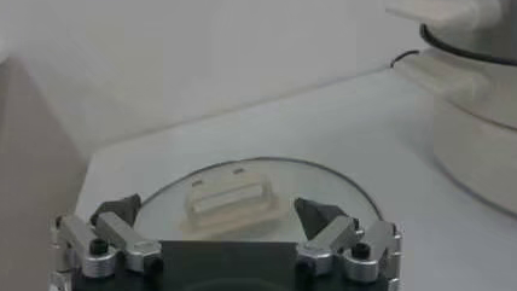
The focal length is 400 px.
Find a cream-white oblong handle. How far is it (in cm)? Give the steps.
Pixel: (449, 10)
Opposite edges: (392, 4), (501, 15)
Size in the image = sqrt((501 - 392)^2 + (15 - 4)^2) = 110 px
Physical size: about 8.2 cm
Depth = focal length * physical size / size in the image = 400 * 8.2 / 110 = 29.8 cm
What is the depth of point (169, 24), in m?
0.637
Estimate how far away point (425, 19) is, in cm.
30.5
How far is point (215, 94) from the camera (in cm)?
68.5
